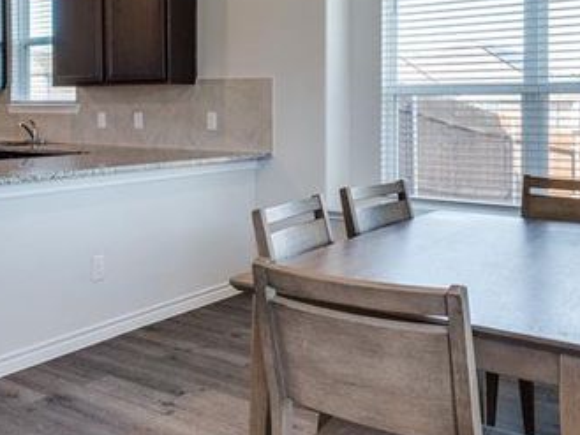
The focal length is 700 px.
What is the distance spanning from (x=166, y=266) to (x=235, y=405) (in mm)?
1239

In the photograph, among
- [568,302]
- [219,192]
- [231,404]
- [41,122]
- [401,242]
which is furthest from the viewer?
[41,122]

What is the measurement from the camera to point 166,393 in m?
3.00

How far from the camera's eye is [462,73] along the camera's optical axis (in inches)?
151

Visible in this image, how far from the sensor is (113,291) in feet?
11.9

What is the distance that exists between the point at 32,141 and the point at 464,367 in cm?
478

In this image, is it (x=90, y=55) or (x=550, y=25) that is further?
(x=90, y=55)

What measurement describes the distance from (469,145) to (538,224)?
119cm

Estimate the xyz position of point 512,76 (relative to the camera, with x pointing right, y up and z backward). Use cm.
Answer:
(115, 75, -370)

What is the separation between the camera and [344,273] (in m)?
1.86

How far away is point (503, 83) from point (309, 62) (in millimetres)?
1079

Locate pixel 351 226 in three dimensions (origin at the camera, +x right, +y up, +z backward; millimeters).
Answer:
(208, -17, -2545)

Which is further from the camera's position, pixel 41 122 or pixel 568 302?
pixel 41 122

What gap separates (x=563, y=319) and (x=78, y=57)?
3912 millimetres

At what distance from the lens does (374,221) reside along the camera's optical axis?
2.70 m

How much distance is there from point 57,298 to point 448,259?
79.0 inches

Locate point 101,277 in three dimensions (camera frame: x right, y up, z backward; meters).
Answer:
(-0.96, -0.29, -3.55)

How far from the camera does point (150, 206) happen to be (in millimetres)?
3775

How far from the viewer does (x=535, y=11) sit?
3.59 m

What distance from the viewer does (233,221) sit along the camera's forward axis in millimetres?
4354

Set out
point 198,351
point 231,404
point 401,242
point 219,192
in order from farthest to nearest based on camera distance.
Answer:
point 219,192
point 198,351
point 231,404
point 401,242

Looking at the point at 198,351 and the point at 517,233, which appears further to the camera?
the point at 198,351

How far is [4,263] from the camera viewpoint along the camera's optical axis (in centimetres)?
305
